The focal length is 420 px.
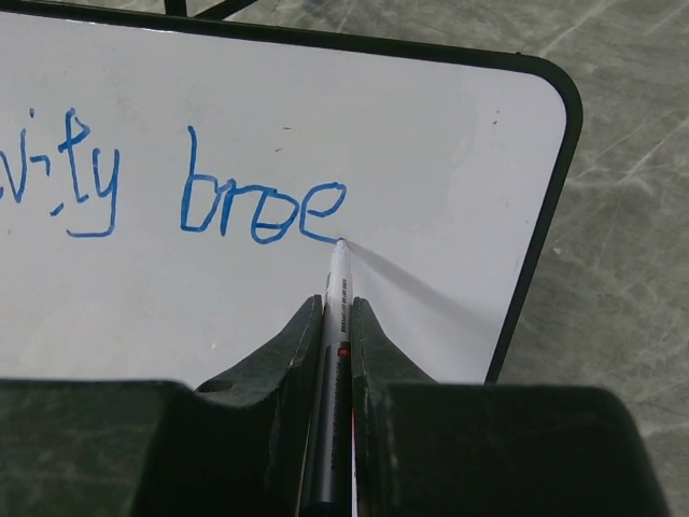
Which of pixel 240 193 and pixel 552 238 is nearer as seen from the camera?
pixel 240 193

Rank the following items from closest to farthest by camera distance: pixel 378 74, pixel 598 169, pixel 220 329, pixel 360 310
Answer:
pixel 360 310 → pixel 378 74 → pixel 220 329 → pixel 598 169

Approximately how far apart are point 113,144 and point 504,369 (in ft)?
0.900

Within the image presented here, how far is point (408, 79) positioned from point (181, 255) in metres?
0.137

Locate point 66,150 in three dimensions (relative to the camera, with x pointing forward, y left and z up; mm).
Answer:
(200, 137, 51)

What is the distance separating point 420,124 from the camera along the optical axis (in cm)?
17.0

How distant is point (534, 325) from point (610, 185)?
0.386 ft

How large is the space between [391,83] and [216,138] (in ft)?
0.259

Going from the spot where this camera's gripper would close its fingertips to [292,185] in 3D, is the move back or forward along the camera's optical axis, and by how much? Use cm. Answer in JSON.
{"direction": "forward", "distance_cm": 4.0}

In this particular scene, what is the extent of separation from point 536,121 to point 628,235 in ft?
0.616

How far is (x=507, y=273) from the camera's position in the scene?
0.190 meters

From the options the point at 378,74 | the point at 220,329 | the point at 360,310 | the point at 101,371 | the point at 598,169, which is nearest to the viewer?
the point at 360,310

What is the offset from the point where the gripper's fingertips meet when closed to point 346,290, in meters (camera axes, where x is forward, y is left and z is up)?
(0.000, -0.003, 0.007)

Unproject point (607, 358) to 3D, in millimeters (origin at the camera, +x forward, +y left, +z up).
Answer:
(287, -173, -68)

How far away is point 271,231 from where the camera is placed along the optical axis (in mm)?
200

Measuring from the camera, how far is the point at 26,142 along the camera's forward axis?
0.202 meters

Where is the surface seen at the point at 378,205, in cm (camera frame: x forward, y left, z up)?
(18.7, -1.1, 2.3)

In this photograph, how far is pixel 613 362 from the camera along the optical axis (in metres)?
0.285

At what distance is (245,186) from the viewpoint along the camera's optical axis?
7.60 inches

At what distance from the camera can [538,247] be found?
0.601 ft

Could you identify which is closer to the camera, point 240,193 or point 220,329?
point 240,193

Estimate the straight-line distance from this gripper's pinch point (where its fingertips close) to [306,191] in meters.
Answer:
0.065

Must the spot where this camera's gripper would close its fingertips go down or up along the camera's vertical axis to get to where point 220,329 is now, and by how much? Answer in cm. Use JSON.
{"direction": "down", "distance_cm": 2.0}

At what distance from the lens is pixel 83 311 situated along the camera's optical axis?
238 millimetres

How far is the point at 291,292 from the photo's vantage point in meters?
0.212

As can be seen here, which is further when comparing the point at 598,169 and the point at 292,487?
the point at 598,169

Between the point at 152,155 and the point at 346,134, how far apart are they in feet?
0.299
